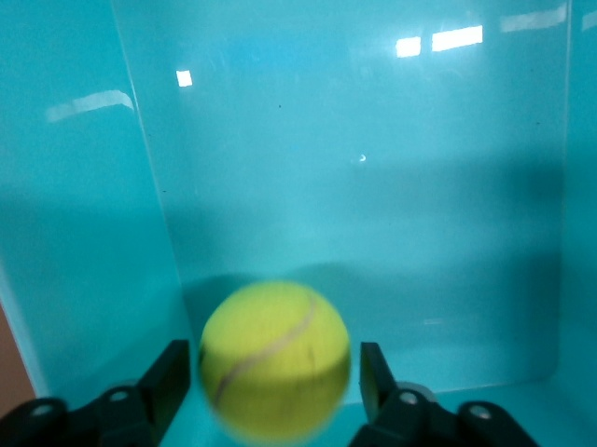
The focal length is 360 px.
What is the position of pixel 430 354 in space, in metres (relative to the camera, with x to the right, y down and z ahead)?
(0.080, 0.080, 0.222)

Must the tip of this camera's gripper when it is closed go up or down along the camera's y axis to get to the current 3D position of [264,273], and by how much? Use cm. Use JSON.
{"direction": "up", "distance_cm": 3.2}

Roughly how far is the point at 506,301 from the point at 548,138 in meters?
0.094

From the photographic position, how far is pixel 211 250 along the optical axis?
0.672 ft

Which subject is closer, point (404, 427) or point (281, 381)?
point (404, 427)

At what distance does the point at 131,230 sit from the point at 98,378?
0.210 ft

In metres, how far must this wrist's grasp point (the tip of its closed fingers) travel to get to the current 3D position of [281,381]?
0.017

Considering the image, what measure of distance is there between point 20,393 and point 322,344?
206 mm

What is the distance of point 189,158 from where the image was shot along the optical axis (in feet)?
0.631

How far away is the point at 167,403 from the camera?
13.0 cm

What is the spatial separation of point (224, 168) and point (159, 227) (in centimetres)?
4.7

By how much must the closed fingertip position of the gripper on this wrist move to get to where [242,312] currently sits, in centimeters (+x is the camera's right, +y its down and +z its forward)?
(-1.6, -1.9, 0.3)

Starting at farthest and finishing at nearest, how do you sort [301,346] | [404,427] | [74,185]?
[301,346] > [74,185] > [404,427]

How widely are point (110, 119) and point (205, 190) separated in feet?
0.186

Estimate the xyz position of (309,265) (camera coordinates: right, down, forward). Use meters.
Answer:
(0.005, 0.024, 0.208)

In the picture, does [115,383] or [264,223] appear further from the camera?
[264,223]

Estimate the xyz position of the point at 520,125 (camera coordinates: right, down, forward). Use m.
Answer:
(0.115, -0.052, 0.188)

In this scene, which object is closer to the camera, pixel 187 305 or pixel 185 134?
pixel 185 134

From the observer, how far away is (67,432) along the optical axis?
0.101 metres

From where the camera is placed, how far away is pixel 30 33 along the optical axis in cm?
12.2

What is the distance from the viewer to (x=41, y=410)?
0.333ft

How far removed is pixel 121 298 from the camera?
0.506 feet

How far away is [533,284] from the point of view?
0.208 meters

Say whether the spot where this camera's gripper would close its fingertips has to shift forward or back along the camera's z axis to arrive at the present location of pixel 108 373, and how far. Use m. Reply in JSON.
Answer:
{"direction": "back", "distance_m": 0.023}

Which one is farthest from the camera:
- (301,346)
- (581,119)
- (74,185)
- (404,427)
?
(581,119)

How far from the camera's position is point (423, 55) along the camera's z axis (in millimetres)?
181

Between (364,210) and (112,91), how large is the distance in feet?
0.452
